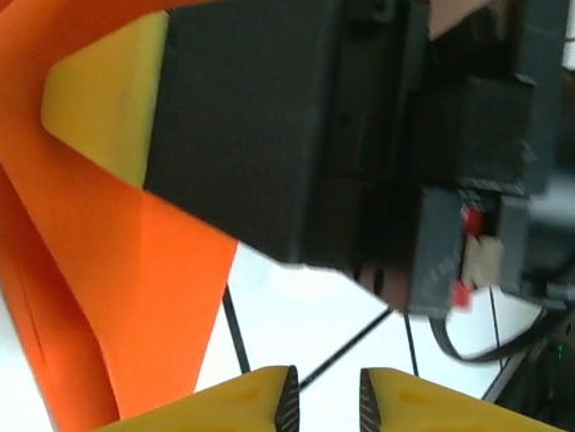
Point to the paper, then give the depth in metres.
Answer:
[101,302], 0.142 metres

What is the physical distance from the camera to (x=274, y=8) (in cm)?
10.2

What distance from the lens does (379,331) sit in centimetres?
24.0

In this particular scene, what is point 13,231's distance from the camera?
0.127 m

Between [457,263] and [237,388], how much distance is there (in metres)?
0.044

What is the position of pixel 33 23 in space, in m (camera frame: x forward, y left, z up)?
(0.129, 0.061, 0.047)

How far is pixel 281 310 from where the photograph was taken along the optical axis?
0.635ft

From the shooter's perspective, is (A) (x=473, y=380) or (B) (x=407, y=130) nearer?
(B) (x=407, y=130)

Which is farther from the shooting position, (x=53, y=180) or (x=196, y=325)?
(x=196, y=325)

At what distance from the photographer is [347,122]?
0.355 ft

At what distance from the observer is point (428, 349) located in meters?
0.273

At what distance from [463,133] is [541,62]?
0.019m

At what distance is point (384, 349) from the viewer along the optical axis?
24.3 centimetres

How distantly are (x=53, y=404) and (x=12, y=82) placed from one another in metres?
0.079

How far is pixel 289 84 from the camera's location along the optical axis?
10.3 cm

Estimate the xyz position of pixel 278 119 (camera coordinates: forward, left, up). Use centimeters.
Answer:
(10.3, 0.2, 1.9)

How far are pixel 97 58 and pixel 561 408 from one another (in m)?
0.375

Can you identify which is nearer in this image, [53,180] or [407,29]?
[407,29]
